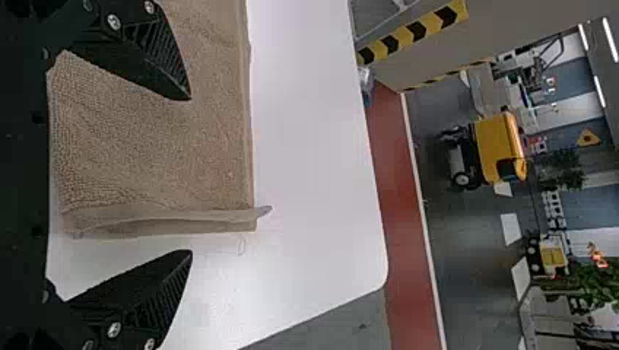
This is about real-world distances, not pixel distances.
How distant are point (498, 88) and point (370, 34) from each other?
504.0cm

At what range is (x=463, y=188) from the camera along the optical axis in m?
4.073

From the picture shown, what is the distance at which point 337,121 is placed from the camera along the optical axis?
0.472 metres

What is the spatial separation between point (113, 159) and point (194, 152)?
64 mm

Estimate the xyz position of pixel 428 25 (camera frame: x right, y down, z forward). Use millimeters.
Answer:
(720, -936, 1986)

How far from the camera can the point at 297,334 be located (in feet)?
4.582

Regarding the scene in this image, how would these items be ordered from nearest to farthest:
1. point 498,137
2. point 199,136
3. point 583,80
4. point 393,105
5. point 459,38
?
1. point 199,136
2. point 459,38
3. point 393,105
4. point 498,137
5. point 583,80

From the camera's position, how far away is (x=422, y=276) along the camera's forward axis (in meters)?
2.580

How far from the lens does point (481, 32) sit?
6.782 ft

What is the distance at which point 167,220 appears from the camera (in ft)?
0.769

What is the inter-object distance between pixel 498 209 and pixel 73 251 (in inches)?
257.36

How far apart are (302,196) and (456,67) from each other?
256.4 cm

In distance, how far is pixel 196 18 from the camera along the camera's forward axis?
29.0 centimetres

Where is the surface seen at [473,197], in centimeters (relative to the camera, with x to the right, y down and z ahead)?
(227.5, 34.2, 450.3)

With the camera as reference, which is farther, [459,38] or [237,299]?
[459,38]

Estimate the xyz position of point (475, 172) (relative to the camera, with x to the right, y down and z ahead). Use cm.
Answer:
(185.9, -1.0, 364.7)

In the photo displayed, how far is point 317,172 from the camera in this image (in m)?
0.409

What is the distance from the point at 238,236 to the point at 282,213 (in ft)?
0.205

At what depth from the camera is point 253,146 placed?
0.328m

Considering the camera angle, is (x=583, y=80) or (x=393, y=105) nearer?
(x=393, y=105)

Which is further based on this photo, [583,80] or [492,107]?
[583,80]

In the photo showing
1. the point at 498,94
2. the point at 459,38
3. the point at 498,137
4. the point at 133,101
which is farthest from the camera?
the point at 498,94

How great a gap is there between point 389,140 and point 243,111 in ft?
7.869
